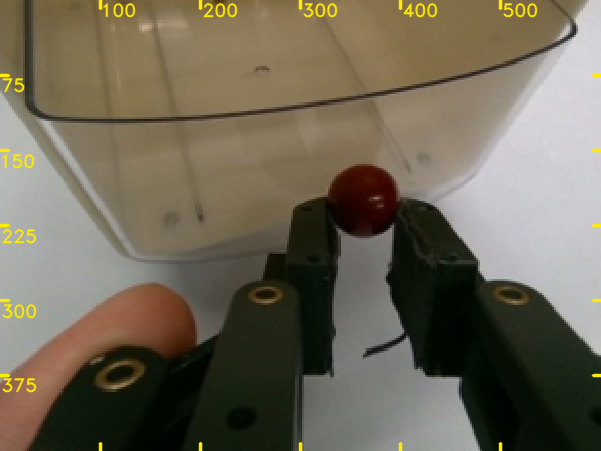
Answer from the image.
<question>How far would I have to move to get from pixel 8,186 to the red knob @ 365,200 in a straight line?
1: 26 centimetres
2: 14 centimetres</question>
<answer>2</answer>
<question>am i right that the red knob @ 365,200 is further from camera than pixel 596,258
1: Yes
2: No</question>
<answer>2</answer>
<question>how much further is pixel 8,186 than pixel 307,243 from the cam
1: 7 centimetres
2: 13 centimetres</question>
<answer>1</answer>
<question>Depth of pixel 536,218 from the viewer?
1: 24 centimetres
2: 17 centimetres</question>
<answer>2</answer>
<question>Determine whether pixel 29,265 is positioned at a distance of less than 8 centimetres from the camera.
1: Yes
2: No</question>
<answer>2</answer>
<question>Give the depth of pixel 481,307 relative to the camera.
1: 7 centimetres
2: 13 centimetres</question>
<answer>1</answer>
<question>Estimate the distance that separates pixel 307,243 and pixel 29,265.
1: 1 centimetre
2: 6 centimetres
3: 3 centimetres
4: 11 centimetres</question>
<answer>4</answer>
